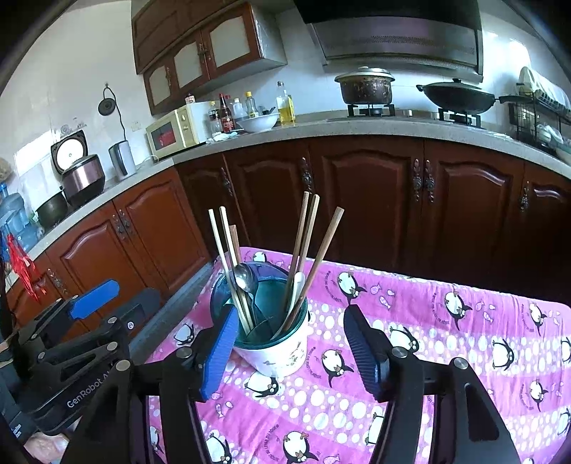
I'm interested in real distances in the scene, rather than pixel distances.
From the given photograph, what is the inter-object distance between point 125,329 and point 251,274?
19.8 cm

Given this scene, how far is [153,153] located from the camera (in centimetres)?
129.5

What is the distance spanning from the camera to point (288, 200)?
0.892 meters

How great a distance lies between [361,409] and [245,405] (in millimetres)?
162

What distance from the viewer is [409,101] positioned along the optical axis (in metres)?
0.809

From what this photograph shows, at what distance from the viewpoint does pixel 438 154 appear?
51.8cm

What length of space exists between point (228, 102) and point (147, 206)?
2.443 ft

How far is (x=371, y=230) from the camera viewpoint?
0.801 metres

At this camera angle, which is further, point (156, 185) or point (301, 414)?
point (156, 185)

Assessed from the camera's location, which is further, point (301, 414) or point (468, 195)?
point (468, 195)

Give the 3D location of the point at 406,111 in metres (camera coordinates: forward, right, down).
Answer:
(0.580, 0.425, -0.508)

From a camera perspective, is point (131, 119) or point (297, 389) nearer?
point (297, 389)

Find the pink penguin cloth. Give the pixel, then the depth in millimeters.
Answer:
(445, 357), 246 millimeters

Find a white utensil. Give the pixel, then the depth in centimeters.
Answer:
(298, 285), 25.8 centimeters

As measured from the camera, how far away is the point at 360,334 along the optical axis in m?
0.095

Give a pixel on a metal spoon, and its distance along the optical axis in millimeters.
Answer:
(243, 276), 288 millimeters

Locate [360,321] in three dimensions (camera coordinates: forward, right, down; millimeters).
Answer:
(103, 37, 34)

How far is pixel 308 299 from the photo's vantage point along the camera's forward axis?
0.397 meters

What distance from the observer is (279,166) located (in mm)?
815

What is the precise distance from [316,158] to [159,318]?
1186 millimetres
